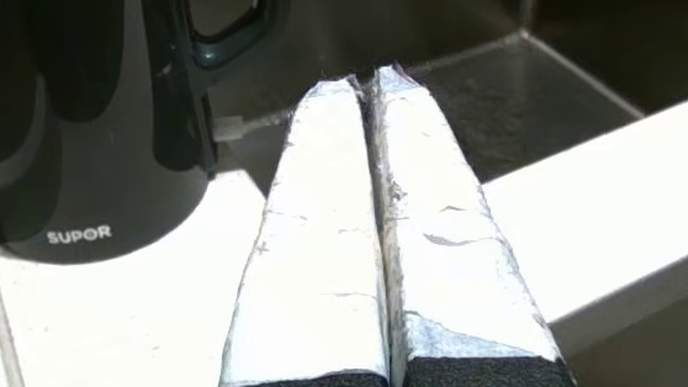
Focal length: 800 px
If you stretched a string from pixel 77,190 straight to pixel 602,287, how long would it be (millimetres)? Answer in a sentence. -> In the real scene, pixel 77,190 and pixel 602,287 are separated by 267mm, point to point.
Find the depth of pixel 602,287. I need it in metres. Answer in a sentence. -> From where the picture was taken, pixel 602,287 is about 0.414m away.
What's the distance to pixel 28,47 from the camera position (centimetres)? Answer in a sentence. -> Pixel 28,47 is at a depth of 33.6cm.
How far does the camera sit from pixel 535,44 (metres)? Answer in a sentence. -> In camera coordinates, pixel 535,44 has a depth of 0.959m.
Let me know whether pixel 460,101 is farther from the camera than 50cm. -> Yes
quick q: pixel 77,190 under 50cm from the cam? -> Yes
